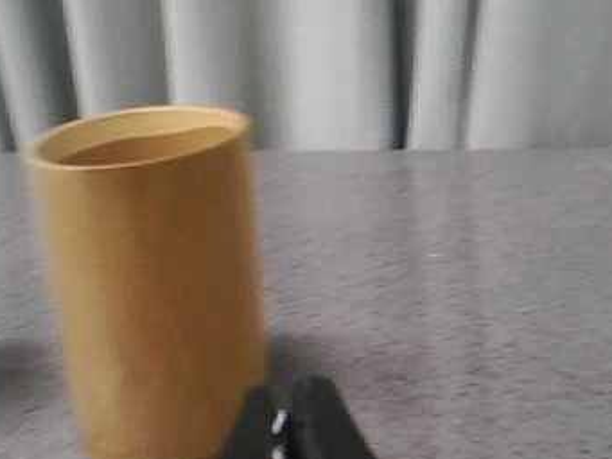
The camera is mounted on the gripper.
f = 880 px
Is the separation between pixel [232, 269] and the camera under 20 centimetres? No
Camera distance of pixel [248, 436]? Use centimetres. Digits only. 9.6
Is the camera closer to pixel [279, 246] than to pixel [270, 180]? Yes
How far back from the lens is pixel [124, 381]? Use centimetres. Digits only. 32.2
What's the depth to pixel [9, 438]? Use centimetres. Digits only. 37.4
what is distance of pixel [248, 291] to the camera
Use centimetres. Digits only. 33.6
